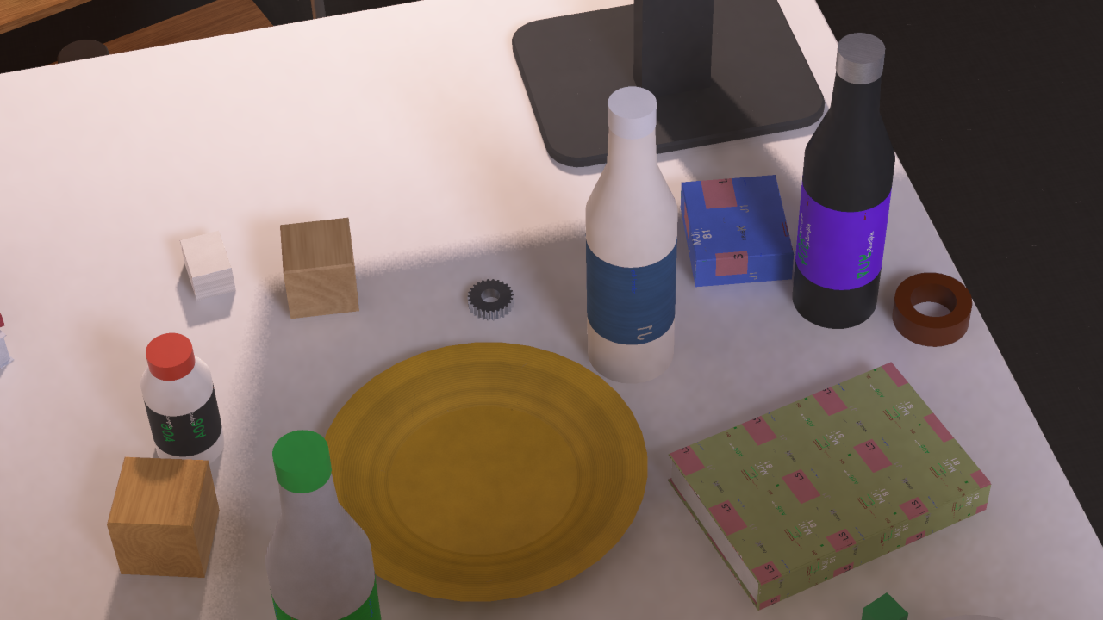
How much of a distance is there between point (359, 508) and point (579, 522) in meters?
0.143

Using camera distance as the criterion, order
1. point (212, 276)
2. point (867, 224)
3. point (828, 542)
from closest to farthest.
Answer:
point (828, 542) < point (867, 224) < point (212, 276)

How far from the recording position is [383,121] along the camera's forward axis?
1.669 meters

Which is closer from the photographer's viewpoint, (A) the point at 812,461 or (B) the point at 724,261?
(A) the point at 812,461

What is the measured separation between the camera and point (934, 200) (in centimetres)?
276.2

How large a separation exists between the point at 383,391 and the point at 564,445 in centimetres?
12.9

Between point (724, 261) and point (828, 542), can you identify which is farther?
point (724, 261)

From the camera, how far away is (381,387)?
146.2cm

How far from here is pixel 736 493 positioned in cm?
137.9

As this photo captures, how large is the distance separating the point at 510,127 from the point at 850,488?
0.440m

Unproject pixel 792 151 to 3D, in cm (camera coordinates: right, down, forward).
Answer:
(18.3, -12.0, 163.5)

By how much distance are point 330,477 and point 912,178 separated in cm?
175.0

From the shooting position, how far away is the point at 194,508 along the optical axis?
1347 millimetres

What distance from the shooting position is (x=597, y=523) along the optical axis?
4.542ft

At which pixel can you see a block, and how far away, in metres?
(164, 517), 1.343 metres

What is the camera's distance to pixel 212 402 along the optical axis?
141.3 cm

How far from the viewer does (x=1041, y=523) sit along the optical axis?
1.392m

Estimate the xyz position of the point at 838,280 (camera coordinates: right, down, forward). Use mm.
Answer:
(196, -20, 1475)

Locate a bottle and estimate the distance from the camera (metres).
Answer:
(181,401), 1.389 metres
